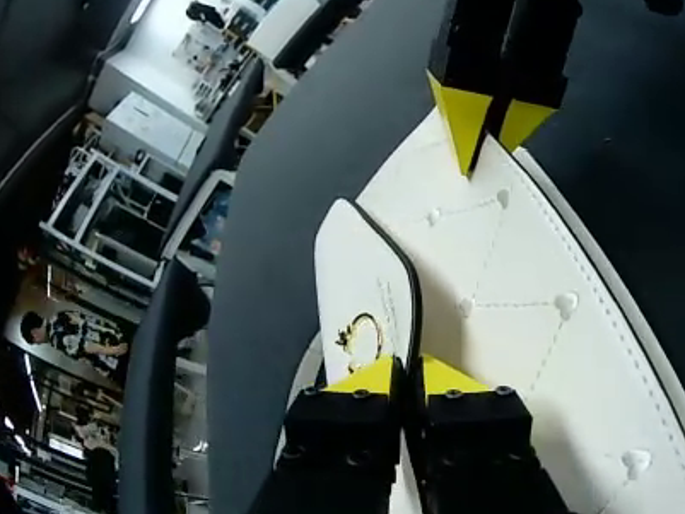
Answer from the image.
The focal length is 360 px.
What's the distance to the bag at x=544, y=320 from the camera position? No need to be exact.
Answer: Roughly 0.1 m from the viewpoint.
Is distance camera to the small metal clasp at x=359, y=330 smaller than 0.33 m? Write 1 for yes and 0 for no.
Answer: 1
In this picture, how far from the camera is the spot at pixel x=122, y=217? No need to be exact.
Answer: It's 3.2 m away.
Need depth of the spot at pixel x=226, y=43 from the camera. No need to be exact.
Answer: It's roughly 4.2 m from the lens.
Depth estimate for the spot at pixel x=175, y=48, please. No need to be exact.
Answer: Roughly 4.4 m from the viewpoint.
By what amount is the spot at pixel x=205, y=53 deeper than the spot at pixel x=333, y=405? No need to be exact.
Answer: Around 4.3 m, I think.
